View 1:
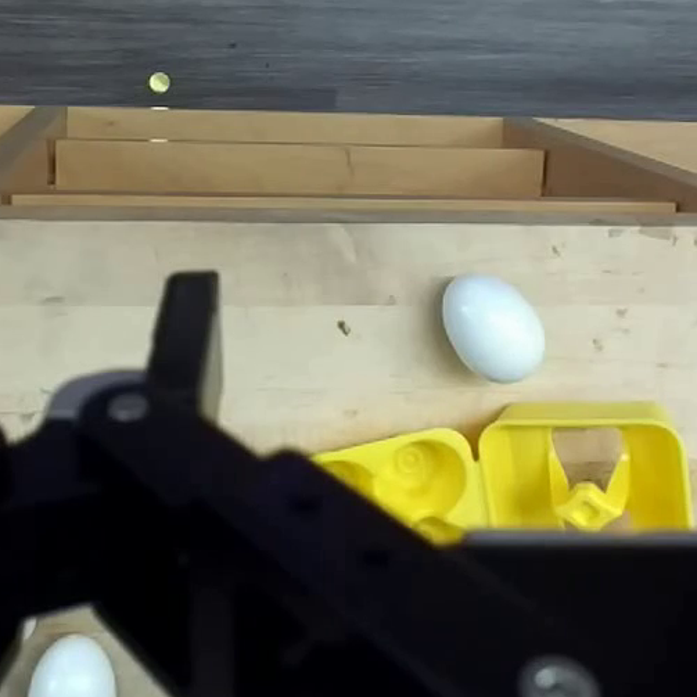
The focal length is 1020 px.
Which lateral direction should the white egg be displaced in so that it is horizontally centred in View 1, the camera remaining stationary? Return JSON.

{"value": "left"}

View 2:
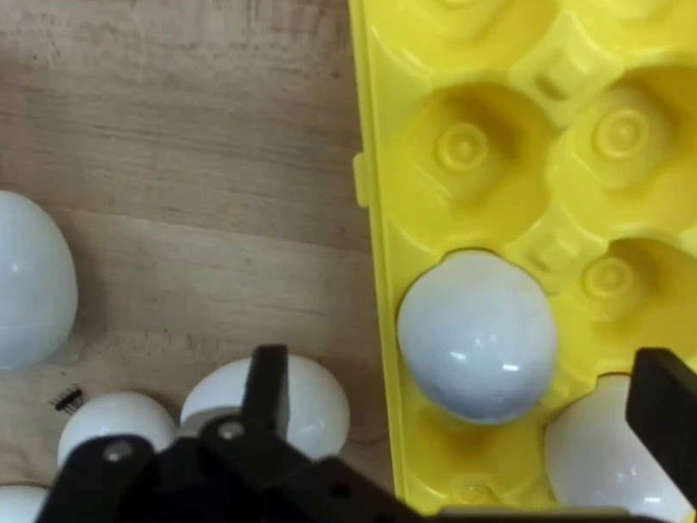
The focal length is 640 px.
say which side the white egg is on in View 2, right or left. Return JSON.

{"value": "right"}

